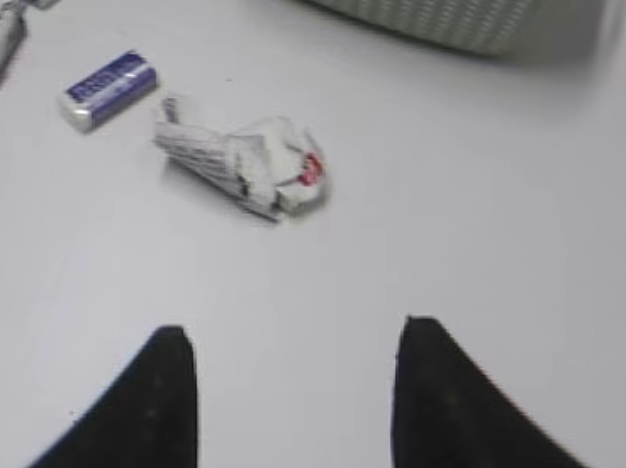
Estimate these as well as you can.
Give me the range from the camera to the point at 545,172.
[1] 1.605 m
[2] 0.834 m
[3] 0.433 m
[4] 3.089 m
[3]

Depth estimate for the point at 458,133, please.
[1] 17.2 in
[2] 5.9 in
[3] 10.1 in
[1]

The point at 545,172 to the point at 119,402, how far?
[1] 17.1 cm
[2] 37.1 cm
[2]

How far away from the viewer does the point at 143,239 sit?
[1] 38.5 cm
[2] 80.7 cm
[1]

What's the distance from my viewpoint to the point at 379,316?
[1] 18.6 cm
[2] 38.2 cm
[2]

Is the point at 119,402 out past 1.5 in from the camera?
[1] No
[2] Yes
[2]

